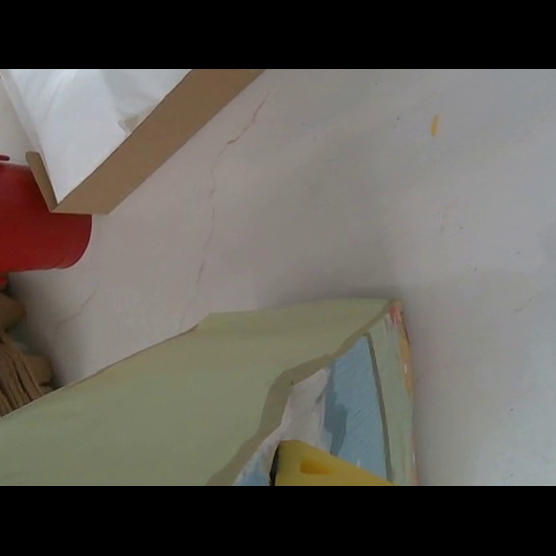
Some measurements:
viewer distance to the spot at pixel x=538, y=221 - 10.9 inches.
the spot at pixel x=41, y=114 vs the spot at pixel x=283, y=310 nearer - The spot at pixel x=283, y=310.
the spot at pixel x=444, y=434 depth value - 12.1 inches.
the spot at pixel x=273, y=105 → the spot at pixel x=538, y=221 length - 7.3 inches.
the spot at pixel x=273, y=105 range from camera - 13.8 inches.
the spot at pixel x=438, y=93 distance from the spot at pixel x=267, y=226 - 5.4 inches.
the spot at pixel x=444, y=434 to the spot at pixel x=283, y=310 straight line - 5.1 inches.
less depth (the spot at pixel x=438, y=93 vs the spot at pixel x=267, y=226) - The spot at pixel x=438, y=93.
